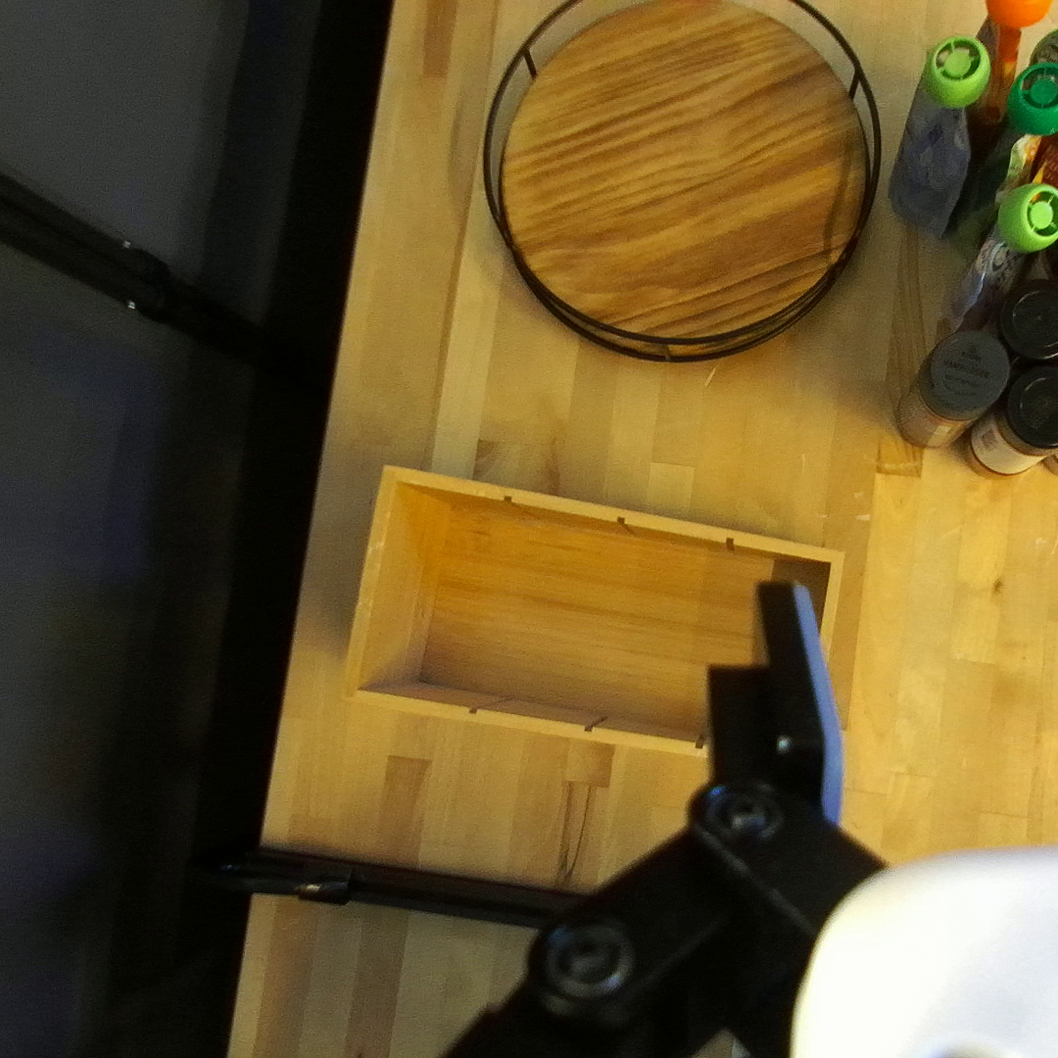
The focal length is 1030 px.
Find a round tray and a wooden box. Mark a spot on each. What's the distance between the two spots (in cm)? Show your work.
Round tray: pixel (680, 145), depth ≈ 64.2 cm
Wooden box: pixel (555, 607), depth ≈ 63.9 cm
Offset across the image ≈ 29.9 cm
Depth offset = 64.2 - 63.9 = 0.3 cm
Distance = √(offset across the image² + depth offset²) = √(29.9² + 0.3²) = 29.9 cm
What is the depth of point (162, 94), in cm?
72.6
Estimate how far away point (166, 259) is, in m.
0.75
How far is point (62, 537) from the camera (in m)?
0.65
